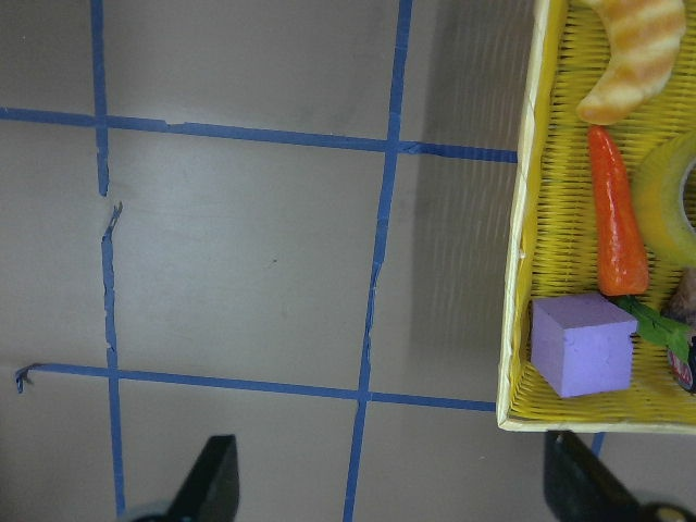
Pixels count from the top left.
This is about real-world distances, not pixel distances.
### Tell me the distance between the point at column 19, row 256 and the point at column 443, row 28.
421 millimetres or so.

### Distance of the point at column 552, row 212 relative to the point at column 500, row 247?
Around 52 millimetres.

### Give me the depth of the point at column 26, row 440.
Depth: 517 millimetres.

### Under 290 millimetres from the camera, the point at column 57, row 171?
no

